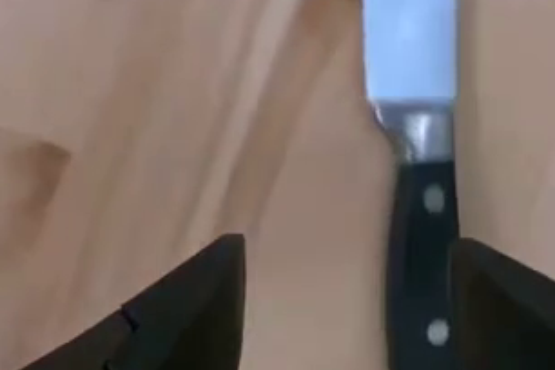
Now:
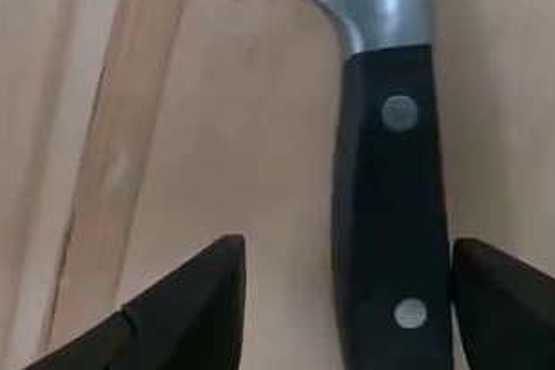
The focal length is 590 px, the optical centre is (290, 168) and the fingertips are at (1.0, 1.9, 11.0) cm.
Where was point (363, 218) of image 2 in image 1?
[413, 270]
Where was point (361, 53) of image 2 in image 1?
[409, 164]
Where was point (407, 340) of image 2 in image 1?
[433, 354]
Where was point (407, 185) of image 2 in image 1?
[440, 250]
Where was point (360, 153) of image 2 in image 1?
[407, 228]
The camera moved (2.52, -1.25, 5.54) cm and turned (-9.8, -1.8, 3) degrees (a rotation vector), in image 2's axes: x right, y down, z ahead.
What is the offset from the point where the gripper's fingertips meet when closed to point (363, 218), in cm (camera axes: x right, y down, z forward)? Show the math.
Same point in image 1: (413, 270)
Lens distortion: small
With the camera's turn undone = (413, 270) rotated by (9.8, 1.8, -3) degrees = (433, 161)
Disparity in x = 433 - 363 = 70 px
Pixels from centre = 433 - 290 = 143 px
Depth = (focal length * move right - pixels from centre * move ahead) / disparity = (590 * 2.52 - 143 * 5.54) / 70 = (1486.8 - 792.22) / 70 = 694.58 / 70 = 9.9 cm
Right of the camera = (x - centre x) * depth / focal length = (363 - 290) * 9.9 / 590 = 1.2 cm
Down from the camera = (y - centre y) * depth / focal length = (218 - 168) * 9.9 / 590 = 0.8 cm
From the fingertips = (right, down, depth) - fingertips = (1.2, 0.8, 9.9) - (1.0, 1.9, 11.0) = (0.2, -1.1, -1.1) cm
Would the fingertips close on that exact spot? maybe
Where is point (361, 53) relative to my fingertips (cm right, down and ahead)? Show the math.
Same point in image 1: (409, 164)
Lens distortion: small
With the camera's turn undone = (409, 164) rotated by (9.8, 1.8, -3) degrees = (428, 55)
Disparity in x = 428 - 361 = 67 px
Pixels from centre = 428 - 290 = 138 px
Depth = (focal length * move right - pixels from centre * move ahead) / disparity = (590 * 2.52 - 138 * 5.54) / 67 = (1486.8 - 764.52) / 67 = 722.28 / 67 = 10.8 cm
Right of the camera = (x - centre x) * depth / focal length = (361 - 290) * 10.8 / 590 = 1.3 cm
Down from the camera = (y - centre y) * depth / focal length = (53 - 168) * 10.8 / 590 = -2.1 cm
From the fingertips = (right, down, depth) - fingertips = (1.3, -2.1, 10.8) - (1.0, 1.9, 11.0) = (0.3, -4.0, -0.2) cm
Would the fingertips close on that exact spot? no
